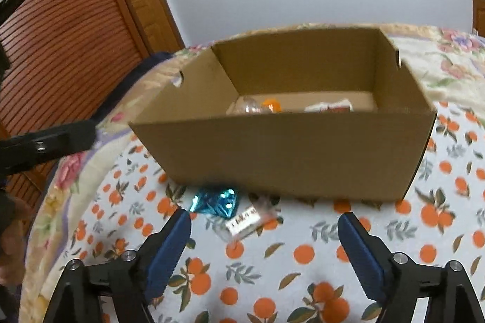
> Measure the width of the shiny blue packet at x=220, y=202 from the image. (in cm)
Roughly 3.3 cm
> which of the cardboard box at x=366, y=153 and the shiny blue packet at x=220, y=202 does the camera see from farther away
The shiny blue packet
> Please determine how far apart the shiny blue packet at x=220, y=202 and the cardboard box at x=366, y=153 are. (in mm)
Roughly 170 mm
